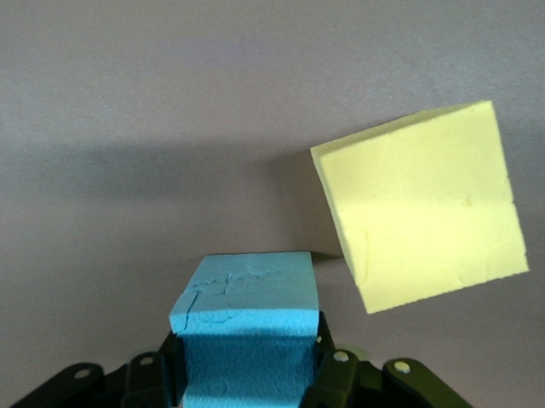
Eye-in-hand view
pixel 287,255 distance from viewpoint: 7.0 inches.
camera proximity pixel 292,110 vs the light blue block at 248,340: The light blue block at 248,340.
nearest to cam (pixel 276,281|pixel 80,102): Pixel 276,281.
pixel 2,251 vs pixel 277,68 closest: Pixel 277,68.
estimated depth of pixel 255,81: 6.4 inches.
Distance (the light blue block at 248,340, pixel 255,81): 4.7 inches.
